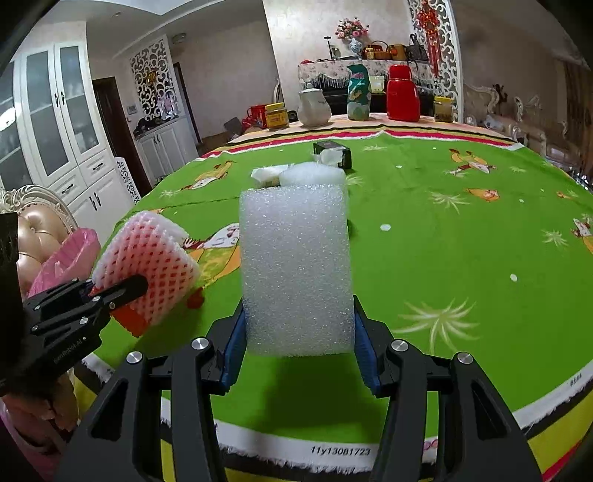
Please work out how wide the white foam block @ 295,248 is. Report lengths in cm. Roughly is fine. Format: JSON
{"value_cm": 5}
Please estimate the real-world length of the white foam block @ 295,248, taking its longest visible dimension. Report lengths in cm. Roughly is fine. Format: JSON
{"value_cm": 8}
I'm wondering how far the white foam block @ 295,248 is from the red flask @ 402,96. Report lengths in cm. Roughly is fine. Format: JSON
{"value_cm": 87}
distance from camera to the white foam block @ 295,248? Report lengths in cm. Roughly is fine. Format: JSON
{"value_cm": 10}
